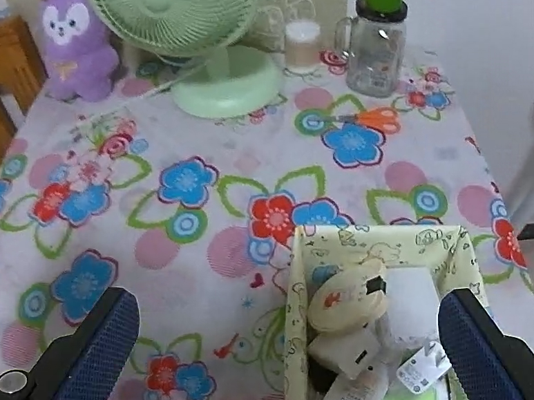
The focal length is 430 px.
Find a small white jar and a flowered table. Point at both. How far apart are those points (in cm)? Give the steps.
Small white jar: at (302, 45), depth: about 62.2 cm
Flowered table: at (181, 191), depth: about 51.1 cm
Difference in the image plane: about 26.4 cm
Depth difference = 62.2 - 51.1 = 11.1 cm
Total distance = sqrt(difference in the image plane^2 + depth difference^2) = sqrt(26.4^2 + 11.1^2) = 28.6 cm
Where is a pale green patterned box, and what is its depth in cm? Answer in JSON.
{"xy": [469, 268], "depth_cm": 32.3}
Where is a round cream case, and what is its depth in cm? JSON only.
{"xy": [347, 299], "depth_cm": 34.6}
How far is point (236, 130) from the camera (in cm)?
57.8
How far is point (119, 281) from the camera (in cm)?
42.8
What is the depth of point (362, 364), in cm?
31.4
